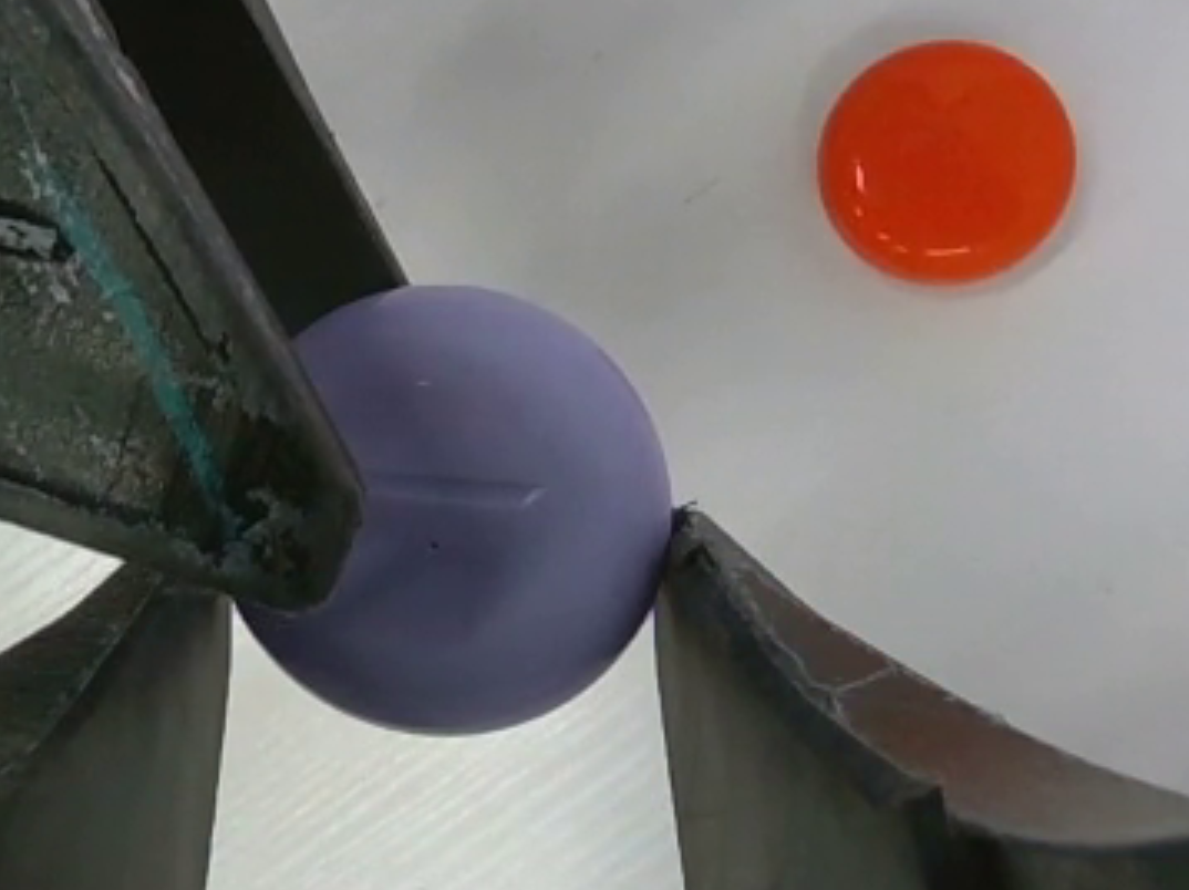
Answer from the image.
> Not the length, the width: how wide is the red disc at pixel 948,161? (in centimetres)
5.0 centimetres.
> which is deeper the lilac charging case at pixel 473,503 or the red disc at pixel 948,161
The red disc.
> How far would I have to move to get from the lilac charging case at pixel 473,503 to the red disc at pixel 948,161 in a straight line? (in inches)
6.6 inches.
